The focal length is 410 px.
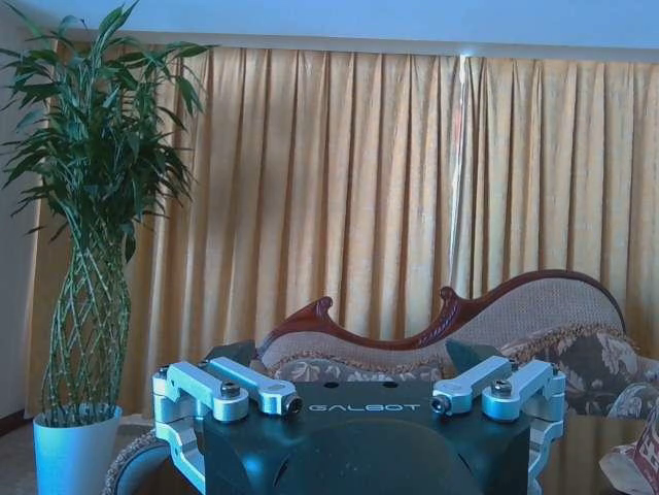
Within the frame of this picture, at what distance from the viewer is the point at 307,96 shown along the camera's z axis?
97.19 inches

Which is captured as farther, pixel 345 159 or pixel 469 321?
pixel 345 159

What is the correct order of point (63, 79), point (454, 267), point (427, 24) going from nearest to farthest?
point (63, 79) < point (427, 24) < point (454, 267)

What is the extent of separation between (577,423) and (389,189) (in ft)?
6.279

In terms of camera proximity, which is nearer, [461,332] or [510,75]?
[461,332]

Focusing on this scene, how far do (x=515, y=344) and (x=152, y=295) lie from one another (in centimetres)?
198.5

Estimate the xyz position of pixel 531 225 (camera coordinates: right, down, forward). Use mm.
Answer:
(1200, -163, 2421)

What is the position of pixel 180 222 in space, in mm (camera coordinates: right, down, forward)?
(-915, -184, 2460)

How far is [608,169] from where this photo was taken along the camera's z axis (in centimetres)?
242.3

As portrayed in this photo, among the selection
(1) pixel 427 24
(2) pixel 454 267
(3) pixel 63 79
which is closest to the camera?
(3) pixel 63 79

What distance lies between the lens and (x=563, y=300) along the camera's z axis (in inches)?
70.52

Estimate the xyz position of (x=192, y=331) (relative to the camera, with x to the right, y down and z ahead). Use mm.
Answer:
(-829, 469, 2410)

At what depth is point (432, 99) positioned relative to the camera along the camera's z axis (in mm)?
2437

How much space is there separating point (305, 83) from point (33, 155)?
4.864 ft

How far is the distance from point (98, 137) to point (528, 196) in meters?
2.289

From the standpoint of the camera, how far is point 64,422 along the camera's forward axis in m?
1.674

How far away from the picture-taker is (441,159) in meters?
2.417

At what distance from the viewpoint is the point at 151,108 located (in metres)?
1.897

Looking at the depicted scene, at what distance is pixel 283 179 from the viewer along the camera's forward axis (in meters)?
2.457

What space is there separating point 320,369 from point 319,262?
0.939 metres

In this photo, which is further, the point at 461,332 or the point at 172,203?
the point at 172,203

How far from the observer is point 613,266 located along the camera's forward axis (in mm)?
2391

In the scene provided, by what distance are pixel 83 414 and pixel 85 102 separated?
1325 mm
